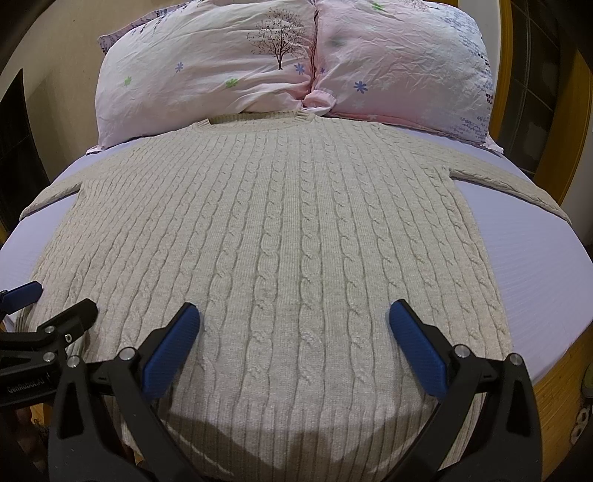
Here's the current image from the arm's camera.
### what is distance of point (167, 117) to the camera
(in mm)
Looking through the camera, point (167, 117) is about 337 mm away.

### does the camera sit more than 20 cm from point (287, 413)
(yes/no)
No.

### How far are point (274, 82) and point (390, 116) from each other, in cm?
The vector from point (274, 82) to point (390, 116) has a length of 23.1 cm.

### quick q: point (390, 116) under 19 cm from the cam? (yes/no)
No.

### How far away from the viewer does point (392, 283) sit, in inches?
From the viewpoint of this photo, point (392, 283) is 5.1 in away.

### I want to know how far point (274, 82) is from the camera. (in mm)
From the lens, point (274, 82) is about 336 mm away.

